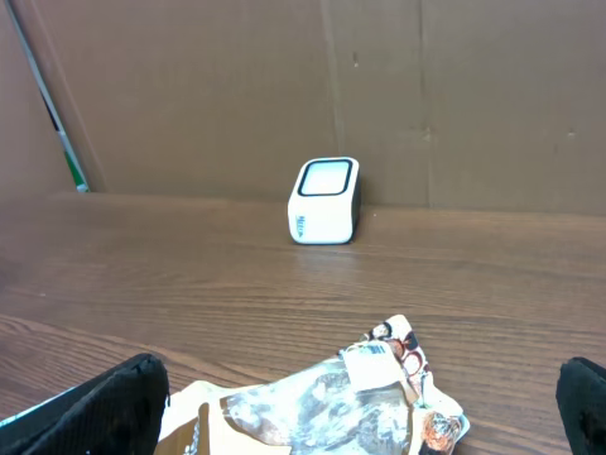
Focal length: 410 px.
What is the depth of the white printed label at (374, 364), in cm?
31.4
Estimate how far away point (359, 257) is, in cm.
52.5
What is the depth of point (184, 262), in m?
0.56
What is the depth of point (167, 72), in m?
0.74
